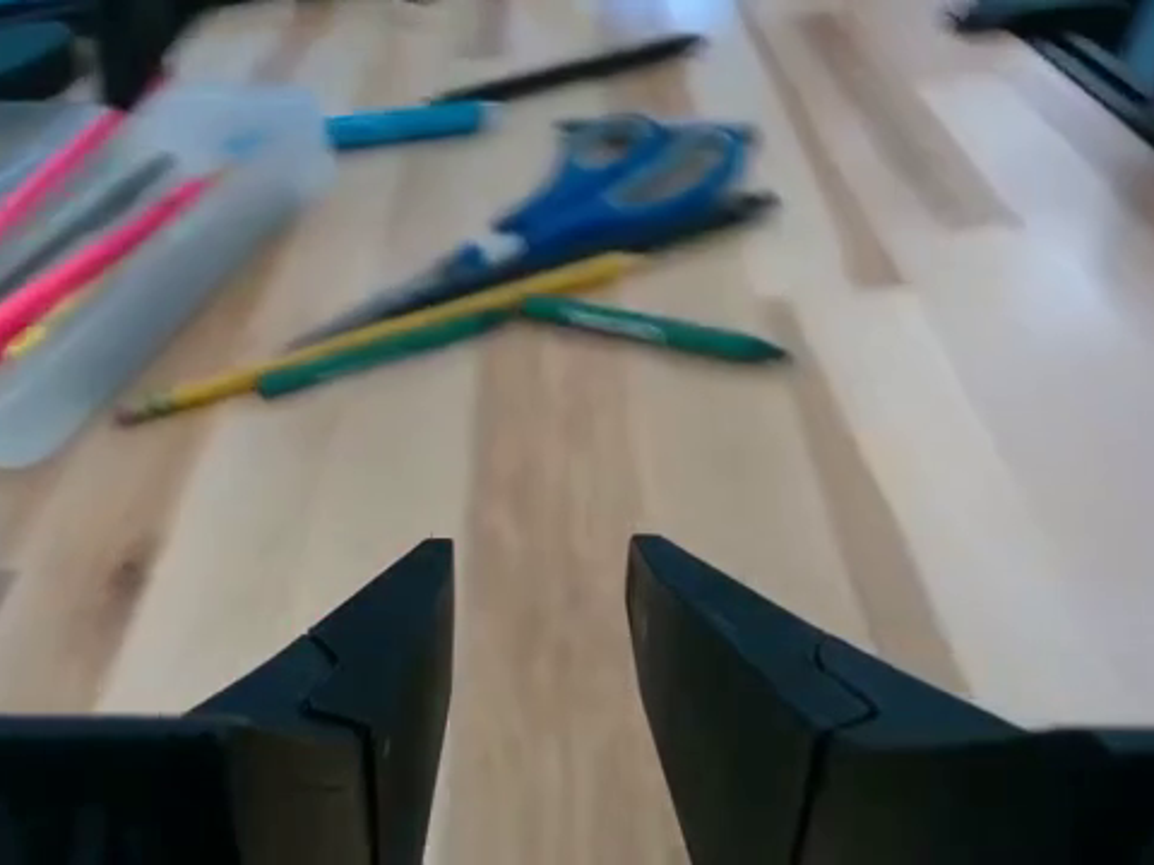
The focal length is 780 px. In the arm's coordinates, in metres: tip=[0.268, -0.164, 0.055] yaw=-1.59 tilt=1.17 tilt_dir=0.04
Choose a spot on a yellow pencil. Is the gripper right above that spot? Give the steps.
Yellow pencil: at (395, 325)
Spot straight below the gripper: (573, 781)
Gap right in the image ≈ -0.046 m
Gap up in the image ≈ 0.152 m
Image right, in the arm's axes = (cos(yaw), sin(yaw)) = (cos(-1.59), sin(-1.59)) = (-0.019, -1.000)
Image up, in the arm's axes = (-sin(yaw), cos(yaw)) = (1.000, -0.019)
Move = gap right × image right + gap up × image up = -0.046 × (-0.019, -1.000) + 0.152 × (1.000, -0.019) = (0.153, 0.043) m
Goal = tip + move = (0.268, -0.164) + (0.153, 0.043) = (0.421, -0.121) m
Length of the move = √(0.153² + 0.043²) = 0.159 m
Lined up (within 0.02 m)? 0.159 ≥ 0.02, so no
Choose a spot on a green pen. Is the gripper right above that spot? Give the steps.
Green pen: at (652, 330)
Spot straight below the gripper: (573, 781)
Gap right in the image ≈ 0.037 m
Gap up in the image ≈ 0.133 m
Image right, in the arm's axes = (cos(yaw), sin(yaw)) = (cos(-1.59), sin(-1.59)) = (-0.019, -1.000)
Image up, in the arm's axes = (-sin(yaw), cos(yaw)) = (1.000, -0.019)
Move = gap right × image right + gap up × image up = 0.037 × (-0.019, -1.000) + 0.133 × (1.000, -0.019) = (0.132, -0.040) m
Goal = tip + move = (0.268, -0.164) + (0.132, -0.040) = (0.400, -0.204) m
Length of the move = √(0.132² + (-0.040)²) = 0.138 m
Lined up (within 0.02 m)? 0.138 ≥ 0.02, so no
